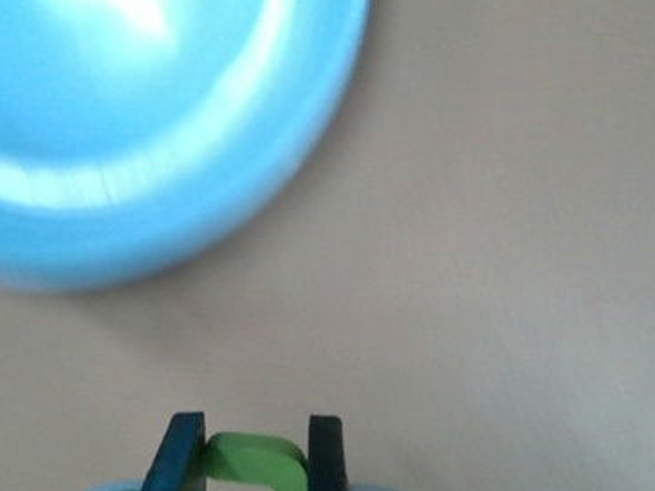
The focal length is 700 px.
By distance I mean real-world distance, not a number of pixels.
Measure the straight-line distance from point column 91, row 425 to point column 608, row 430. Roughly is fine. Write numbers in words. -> Seventeen centimetres
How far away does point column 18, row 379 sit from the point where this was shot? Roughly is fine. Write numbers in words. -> Twenty-three centimetres
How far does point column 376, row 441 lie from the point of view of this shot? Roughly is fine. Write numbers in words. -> Twenty-four centimetres
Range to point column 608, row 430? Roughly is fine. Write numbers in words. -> Twenty-four centimetres
